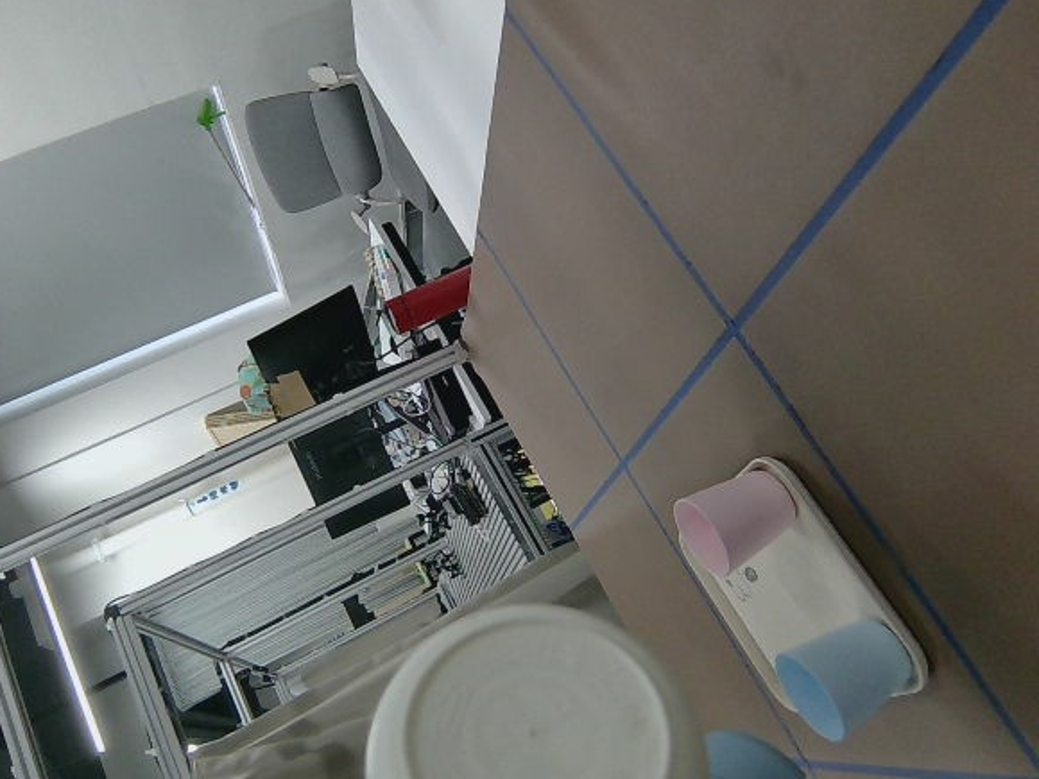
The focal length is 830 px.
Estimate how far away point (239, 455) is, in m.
1.45
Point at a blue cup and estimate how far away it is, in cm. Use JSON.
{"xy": [842, 674], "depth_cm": 66.1}
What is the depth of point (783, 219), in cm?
58.5
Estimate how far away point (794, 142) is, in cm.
54.2
